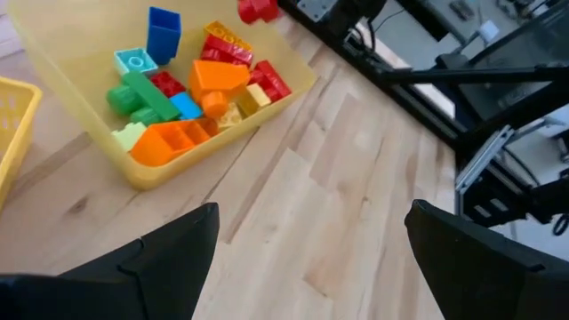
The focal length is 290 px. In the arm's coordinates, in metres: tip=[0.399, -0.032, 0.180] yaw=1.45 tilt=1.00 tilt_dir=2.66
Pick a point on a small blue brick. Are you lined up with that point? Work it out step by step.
Small blue brick: pixel (190, 110)
Spot straight below the gripper: (193, 285)
Error right in the image ≈ -0.039 m
Error up in the image ≈ 0.160 m
Image right, in the arm's axes = (cos(yaw), sin(yaw)) = (cos(1.45), sin(1.45)) = (0.121, 0.993)
Image up, in the arm's axes = (-sin(yaw), cos(yaw)) = (-0.993, 0.121)
Move = error right × image right + error up × image up = -0.039 × (0.121, 0.993) + 0.160 × (-0.993, 0.121) = (-0.164, -0.019) m
Target = tip + move = (0.399, -0.032) + (-0.164, -0.019) = (0.235, -0.051) m
Length of the move = √((-0.164)² + (-0.019)²) = 0.165 m
Lined up (within 0.02 m)? 0.165 ≥ 0.02, so no
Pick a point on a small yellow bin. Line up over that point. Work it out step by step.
Small yellow bin: pixel (20, 94)
Spot straight below the gripper: (193, 285)
Error right in the image ≈ -0.159 m
Error up in the image ≈ 0.113 m
Image right, in the arm's axes = (cos(yaw), sin(yaw)) = (cos(1.45), sin(1.45)) = (0.121, 0.993)
Image up, in the arm's axes = (-sin(yaw), cos(yaw)) = (-0.993, 0.121)
Move = error right × image right + error up × image up = -0.159 × (0.121, 0.993) + 0.113 × (-0.993, 0.121) = (-0.131, -0.144) m
Target = tip + move = (0.399, -0.032) + (-0.131, -0.144) = (0.268, -0.176) m
Length of the move = √((-0.131)² + (-0.144)²) = 0.195 m
Already lined up (within 0.02 m)? 0.195 ≥ 0.02, so no
